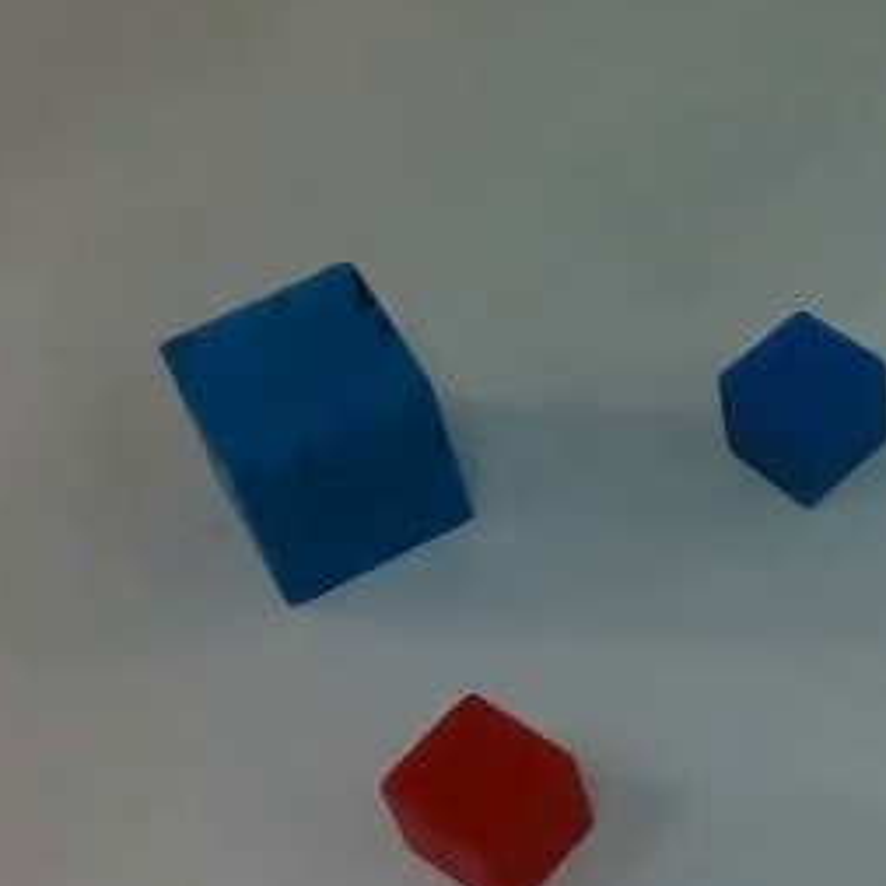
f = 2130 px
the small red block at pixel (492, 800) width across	1.5 in
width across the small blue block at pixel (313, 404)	2.0 in
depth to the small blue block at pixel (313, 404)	18.7 in
